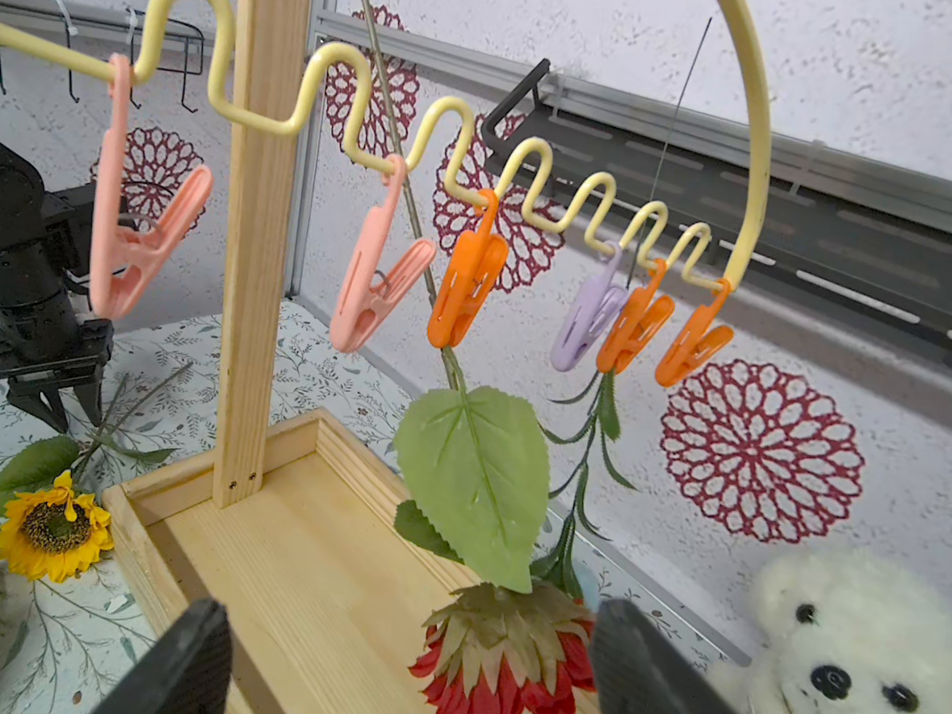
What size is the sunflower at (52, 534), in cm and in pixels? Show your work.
True span ≈ 7.9 cm
Edge pixels: (20, 494), (82, 571)
Span in pixels = √((82 − 20)² + (571 − 494)²) = 99 px
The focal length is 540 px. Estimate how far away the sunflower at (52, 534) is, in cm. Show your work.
Distance from the camera = focal length × true span ÷ span in pixels = 540 × 7.9 ÷ 99 = 43.1 cm
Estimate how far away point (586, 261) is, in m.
0.617
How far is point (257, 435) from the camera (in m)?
0.530
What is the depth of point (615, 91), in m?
0.527
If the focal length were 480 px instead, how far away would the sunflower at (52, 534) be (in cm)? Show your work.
Distance from the camera = focal length × true span ÷ span in pixels = 480 × 7.9 ÷ 99 = 38.3 cm
